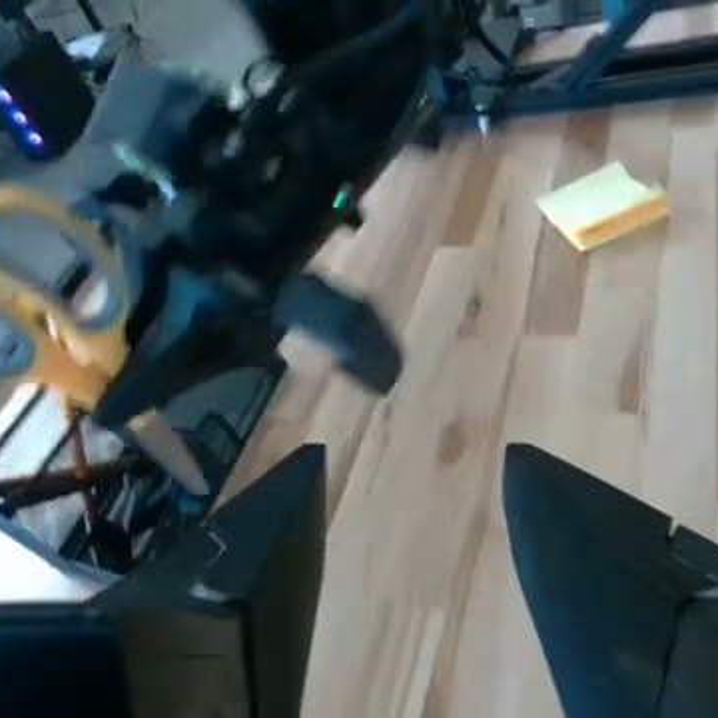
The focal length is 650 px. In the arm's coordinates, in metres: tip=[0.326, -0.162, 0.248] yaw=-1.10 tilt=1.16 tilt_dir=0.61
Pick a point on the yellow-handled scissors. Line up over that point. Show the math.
Yellow-handled scissors: at (6, 300)
Going straight down, the gripper lands: below the picture
Error right in the picture ≈ -0.163 m
Error up in the picture ≈ 0.129 m
Picture right, in the arm's axes = (cos(yaw), sin(yaw)) = (cos(-1.10), sin(-1.10)) = (0.454, -0.891)
Picture up, in the arm's axes = (-sin(yaw), cos(yaw)) = (0.891, 0.454)
Move = error right * picture right + error up * picture up = -0.163 * (0.454, -0.891) + 0.129 * (0.891, 0.454) = (0.041, 0.204) m
Target = tip + move = (0.326, -0.162) + (0.041, 0.204) = (0.367, 0.042) m
Length of the move = sqrt(0.041^2 + 0.204^2) = 0.208 m
Lined up already (within 0.02 m)? 0.208 >= 0.02, so no
